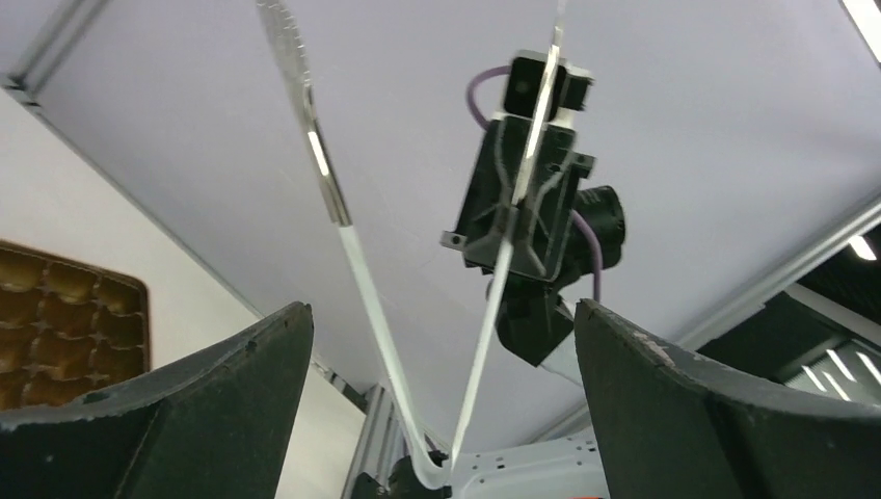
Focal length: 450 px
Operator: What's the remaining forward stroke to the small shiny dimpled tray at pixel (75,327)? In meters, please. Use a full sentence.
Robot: Looking down the gripper's axis, the fingertips are behind the small shiny dimpled tray at pixel (75,327) by 0.125 m.
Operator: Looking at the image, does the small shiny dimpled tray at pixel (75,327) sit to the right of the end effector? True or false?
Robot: false
